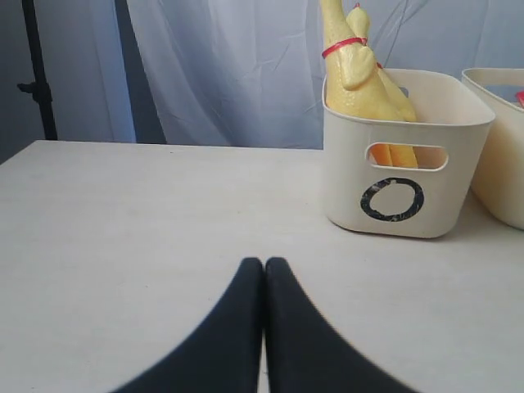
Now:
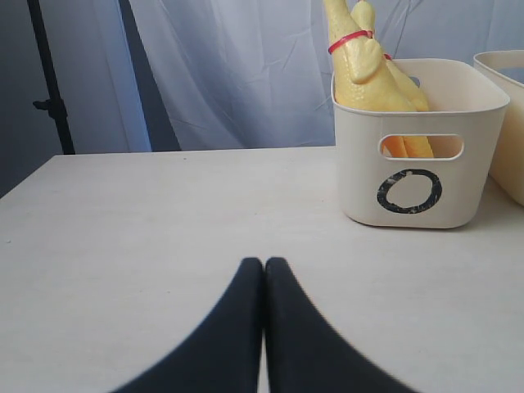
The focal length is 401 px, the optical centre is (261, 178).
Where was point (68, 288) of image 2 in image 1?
[43, 277]
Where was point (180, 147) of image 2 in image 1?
[166, 141]
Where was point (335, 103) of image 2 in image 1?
[325, 107]
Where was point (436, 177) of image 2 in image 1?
[419, 187]
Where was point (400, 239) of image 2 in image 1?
[380, 246]
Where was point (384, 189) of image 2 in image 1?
[368, 196]
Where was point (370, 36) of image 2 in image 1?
[364, 43]
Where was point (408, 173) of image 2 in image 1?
[393, 181]
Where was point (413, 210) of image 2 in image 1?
[394, 217]
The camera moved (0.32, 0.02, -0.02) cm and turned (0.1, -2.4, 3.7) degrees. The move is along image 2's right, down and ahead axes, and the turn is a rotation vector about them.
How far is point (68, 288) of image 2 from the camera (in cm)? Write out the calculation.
In image 1: (43, 277)
Lens distortion: small
Corrected for the turn = (43, 277) rotated by (-0.1, 2.4, -3.7) degrees = (71, 289)
Parallax in x = 71 − 68 = 3 px, too small to triangulate
Depth by eye ≈ 41.4 cm
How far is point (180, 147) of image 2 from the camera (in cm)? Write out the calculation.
In image 1: (166, 141)
Lens distortion: small
Corrected for the turn = (166, 141) rotated by (-0.1, 2.4, -3.7) degrees = (181, 148)
Parallax in x = 181 − 180 = 1 px, too small to triangulate
Depth by eye ≈ 103.0 cm
